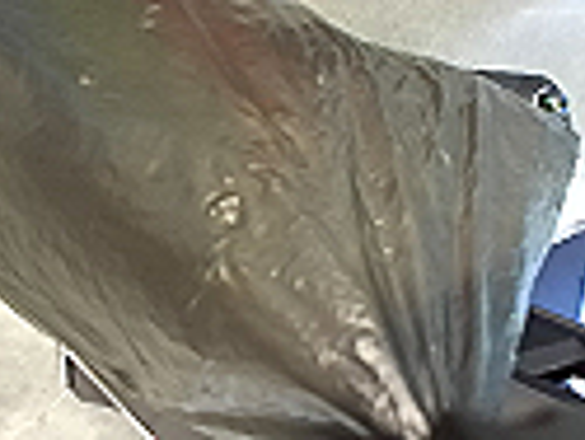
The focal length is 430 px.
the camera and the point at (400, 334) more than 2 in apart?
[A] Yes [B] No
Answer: A
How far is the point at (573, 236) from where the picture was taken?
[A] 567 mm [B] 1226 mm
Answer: A
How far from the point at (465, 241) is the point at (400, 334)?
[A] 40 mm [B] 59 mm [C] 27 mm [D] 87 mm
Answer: A
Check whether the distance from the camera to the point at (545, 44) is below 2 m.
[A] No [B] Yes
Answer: B
